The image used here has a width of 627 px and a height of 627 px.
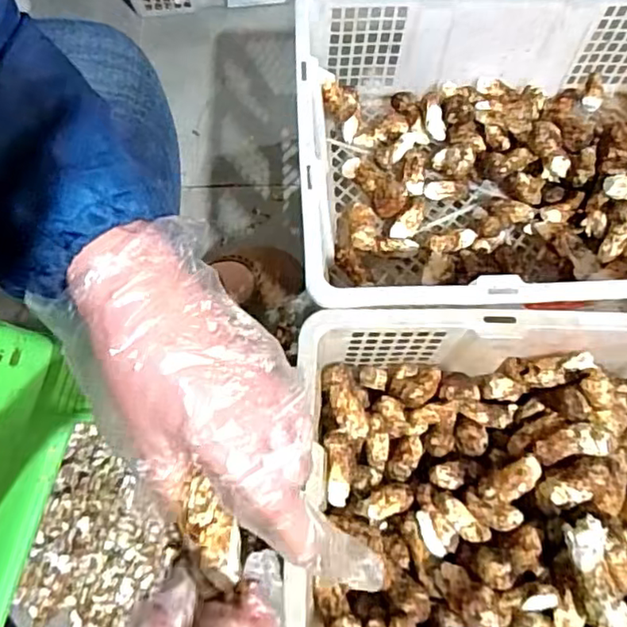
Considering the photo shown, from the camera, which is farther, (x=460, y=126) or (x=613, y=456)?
(x=460, y=126)

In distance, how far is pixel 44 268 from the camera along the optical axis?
27.8 cm

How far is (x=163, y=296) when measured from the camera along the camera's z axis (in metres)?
0.280

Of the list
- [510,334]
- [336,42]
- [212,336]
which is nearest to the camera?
[212,336]

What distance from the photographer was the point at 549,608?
1.622ft

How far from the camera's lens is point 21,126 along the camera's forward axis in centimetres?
27.3

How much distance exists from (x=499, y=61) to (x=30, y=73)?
22.63 inches

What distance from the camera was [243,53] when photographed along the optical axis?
0.942 m

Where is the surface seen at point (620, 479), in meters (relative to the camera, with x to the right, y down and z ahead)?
(0.248, 0.124, 0.532)

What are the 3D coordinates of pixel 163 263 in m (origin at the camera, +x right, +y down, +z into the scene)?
(-0.070, -0.027, 0.286)

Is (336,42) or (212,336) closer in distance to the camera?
(212,336)

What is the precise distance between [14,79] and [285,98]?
0.693 meters

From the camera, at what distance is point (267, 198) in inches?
34.54

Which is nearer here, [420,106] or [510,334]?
[510,334]

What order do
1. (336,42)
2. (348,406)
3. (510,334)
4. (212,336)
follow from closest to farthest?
(212,336)
(510,334)
(348,406)
(336,42)

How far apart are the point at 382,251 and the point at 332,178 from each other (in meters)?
0.116

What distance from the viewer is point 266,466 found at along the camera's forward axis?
28.7cm

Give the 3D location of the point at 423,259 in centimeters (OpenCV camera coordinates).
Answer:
(12.2, -6.8, 67.3)

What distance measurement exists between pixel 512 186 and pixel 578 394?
0.829 ft

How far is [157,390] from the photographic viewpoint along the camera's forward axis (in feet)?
0.899

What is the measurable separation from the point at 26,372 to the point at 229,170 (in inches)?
16.76

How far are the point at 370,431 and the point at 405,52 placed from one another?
42.3cm

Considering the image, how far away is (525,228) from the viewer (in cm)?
67.4
